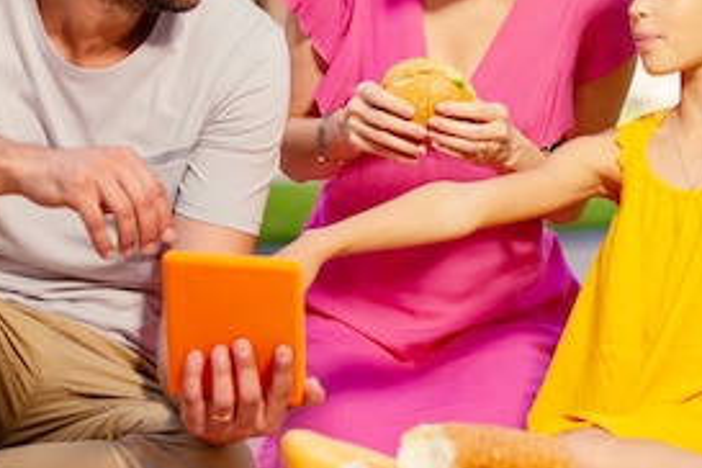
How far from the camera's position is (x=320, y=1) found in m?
5.50

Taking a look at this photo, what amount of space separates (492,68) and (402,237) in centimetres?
58

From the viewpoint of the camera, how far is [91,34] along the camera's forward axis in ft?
15.6

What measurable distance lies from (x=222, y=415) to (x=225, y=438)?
13 cm

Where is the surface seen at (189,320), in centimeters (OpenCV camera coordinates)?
(-27, 15, 413)

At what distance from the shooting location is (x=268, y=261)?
13.1 feet

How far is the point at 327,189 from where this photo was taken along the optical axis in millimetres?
5432

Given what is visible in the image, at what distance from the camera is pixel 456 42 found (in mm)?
5430

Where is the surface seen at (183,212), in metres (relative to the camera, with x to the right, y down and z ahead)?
(-0.32, -0.04, 4.74)

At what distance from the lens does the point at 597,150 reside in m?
5.01

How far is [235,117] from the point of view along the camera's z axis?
4.77m

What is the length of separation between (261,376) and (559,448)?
0.53m

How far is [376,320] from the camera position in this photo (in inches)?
211

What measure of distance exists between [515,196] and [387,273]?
46 cm

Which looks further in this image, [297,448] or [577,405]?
[577,405]

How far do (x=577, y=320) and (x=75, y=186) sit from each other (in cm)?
135

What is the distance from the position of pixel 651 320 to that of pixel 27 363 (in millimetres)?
1237

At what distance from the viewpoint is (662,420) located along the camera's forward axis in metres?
4.69

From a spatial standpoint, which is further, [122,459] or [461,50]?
[461,50]

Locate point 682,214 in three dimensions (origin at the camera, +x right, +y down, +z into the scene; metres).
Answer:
(0.66, -0.04, 4.84)
